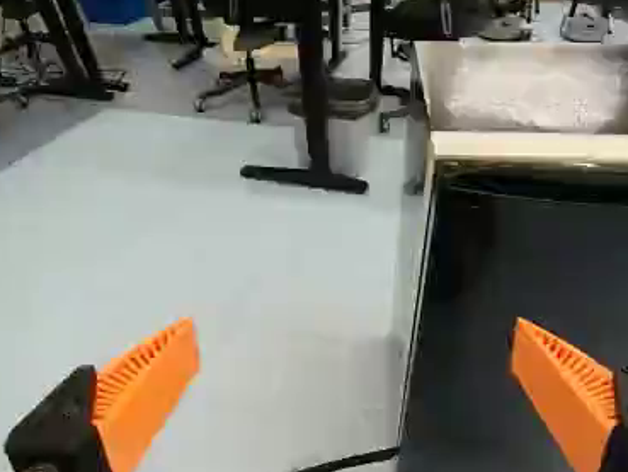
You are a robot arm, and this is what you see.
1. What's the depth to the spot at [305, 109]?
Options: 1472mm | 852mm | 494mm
1472mm
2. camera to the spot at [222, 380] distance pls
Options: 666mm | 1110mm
1110mm
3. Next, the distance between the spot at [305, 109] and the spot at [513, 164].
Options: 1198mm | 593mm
1198mm
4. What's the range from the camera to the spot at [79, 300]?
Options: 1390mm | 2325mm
1390mm
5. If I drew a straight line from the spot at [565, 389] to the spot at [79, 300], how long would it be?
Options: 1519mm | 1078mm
1519mm
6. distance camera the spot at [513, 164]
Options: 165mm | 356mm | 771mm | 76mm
356mm
